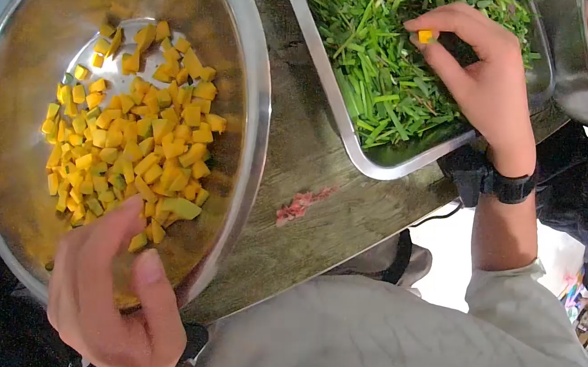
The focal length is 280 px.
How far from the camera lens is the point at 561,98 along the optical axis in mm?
251

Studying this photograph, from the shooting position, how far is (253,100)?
14.2 centimetres

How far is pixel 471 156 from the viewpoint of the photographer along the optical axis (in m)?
0.233

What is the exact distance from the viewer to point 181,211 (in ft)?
0.706

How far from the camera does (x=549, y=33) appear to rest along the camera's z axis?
213 millimetres

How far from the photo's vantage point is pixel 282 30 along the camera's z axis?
0.235 m

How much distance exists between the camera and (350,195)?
27.9 cm

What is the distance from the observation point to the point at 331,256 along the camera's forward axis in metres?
0.291

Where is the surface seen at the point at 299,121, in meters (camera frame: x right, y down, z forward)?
(0.004, -0.058, 0.255)

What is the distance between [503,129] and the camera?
0.183 m
